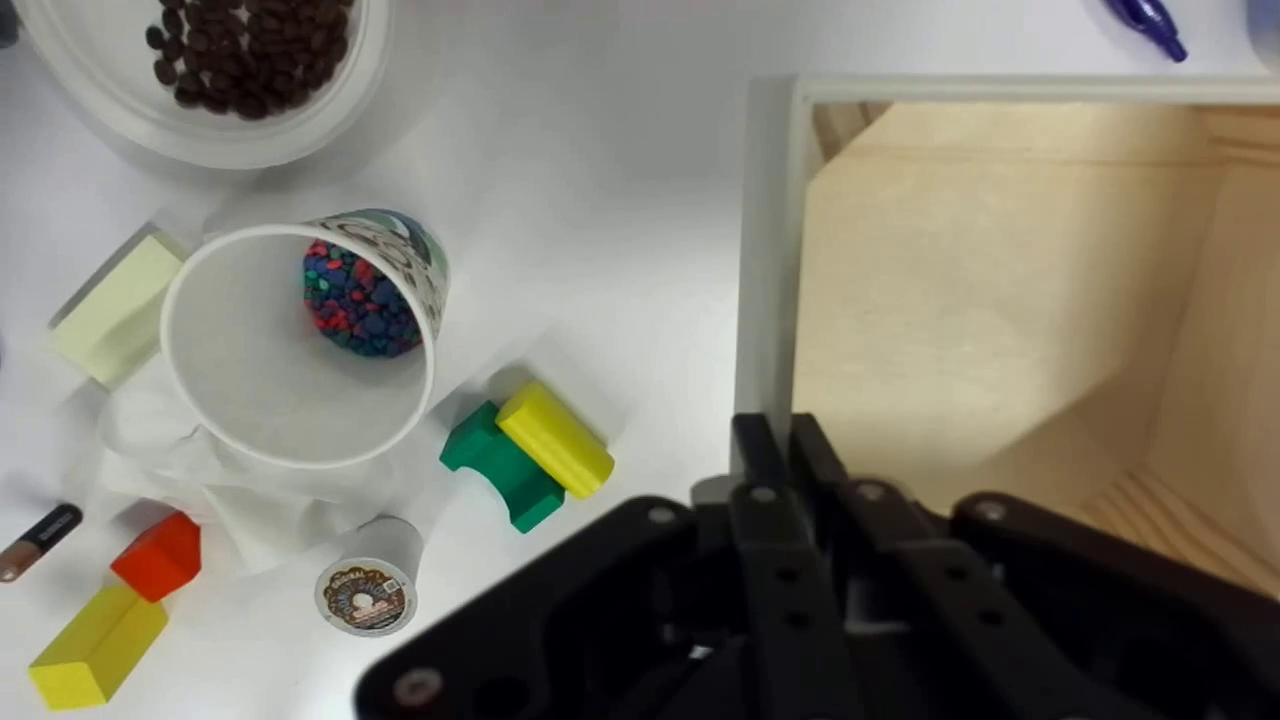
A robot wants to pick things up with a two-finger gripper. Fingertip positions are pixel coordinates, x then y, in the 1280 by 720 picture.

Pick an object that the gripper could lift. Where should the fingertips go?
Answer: [[475, 492], [589, 403]]

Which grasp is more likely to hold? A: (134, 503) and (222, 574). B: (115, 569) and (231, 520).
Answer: A

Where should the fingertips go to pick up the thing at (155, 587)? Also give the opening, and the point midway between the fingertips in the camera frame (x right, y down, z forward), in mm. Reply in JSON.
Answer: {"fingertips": [[123, 516], [222, 571]], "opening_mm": 55, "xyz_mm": [-249, 95, 388]}

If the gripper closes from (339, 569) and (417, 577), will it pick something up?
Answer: No

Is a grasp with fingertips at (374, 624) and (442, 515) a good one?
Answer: Yes

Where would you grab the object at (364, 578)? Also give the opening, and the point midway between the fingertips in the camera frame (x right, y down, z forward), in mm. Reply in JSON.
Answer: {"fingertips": [[314, 540], [445, 580]], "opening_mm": 71, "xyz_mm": [-141, 104, 392]}

